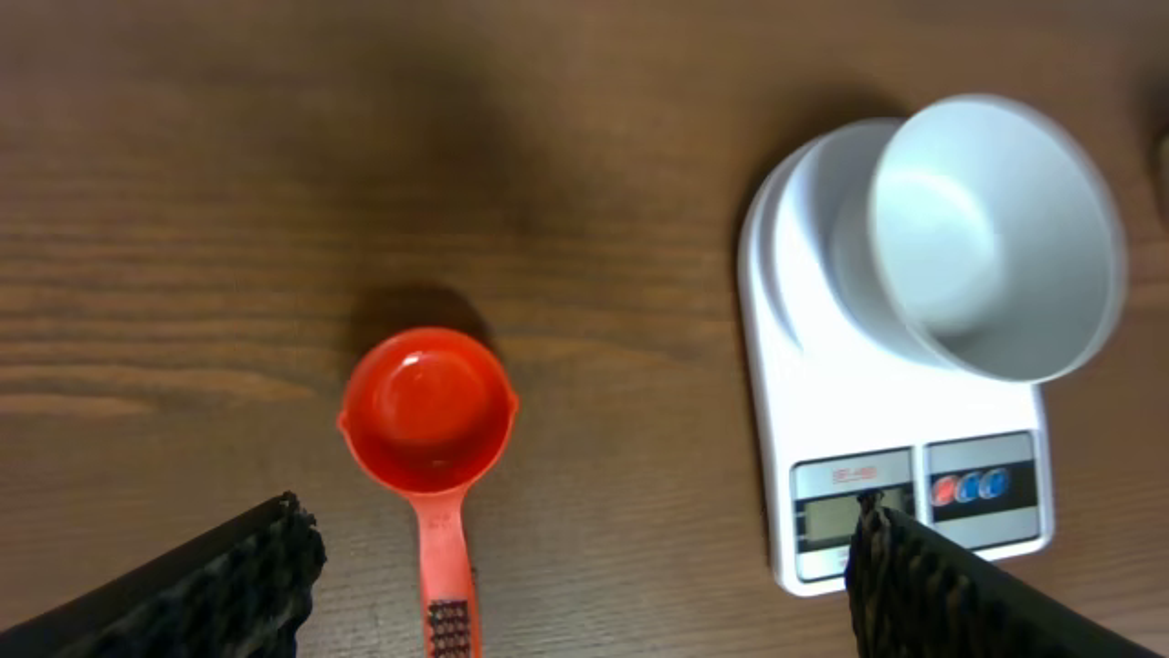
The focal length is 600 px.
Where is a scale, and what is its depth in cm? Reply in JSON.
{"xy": [804, 551], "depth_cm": 26.6}
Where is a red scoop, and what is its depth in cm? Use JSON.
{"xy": [430, 412], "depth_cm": 24.7}
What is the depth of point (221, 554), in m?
0.077
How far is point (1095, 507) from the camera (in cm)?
32.6
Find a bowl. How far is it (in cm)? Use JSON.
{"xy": [990, 240], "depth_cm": 28.5}
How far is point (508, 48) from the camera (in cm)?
29.4
